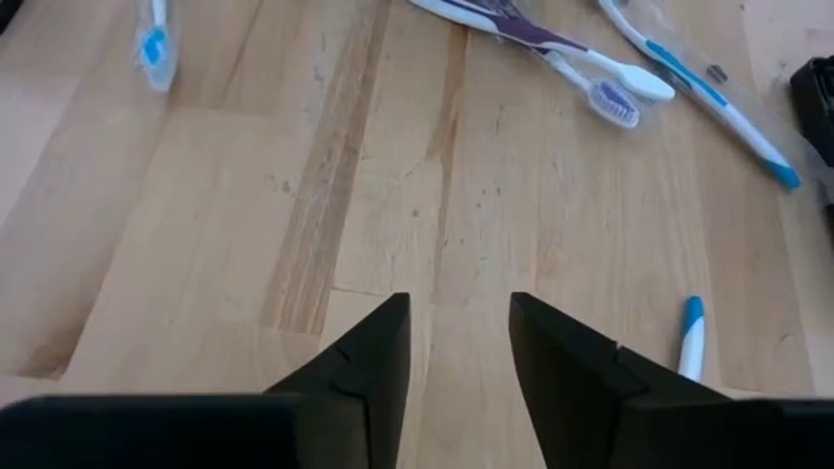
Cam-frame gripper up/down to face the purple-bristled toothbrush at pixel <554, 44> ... Up
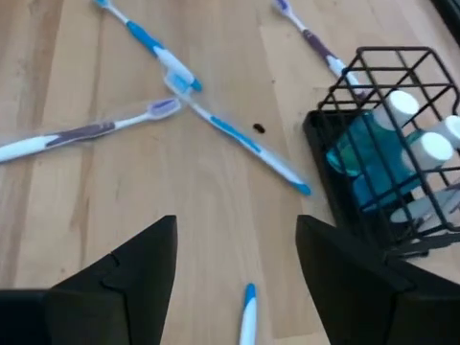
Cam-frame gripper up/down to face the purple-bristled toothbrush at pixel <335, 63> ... Up
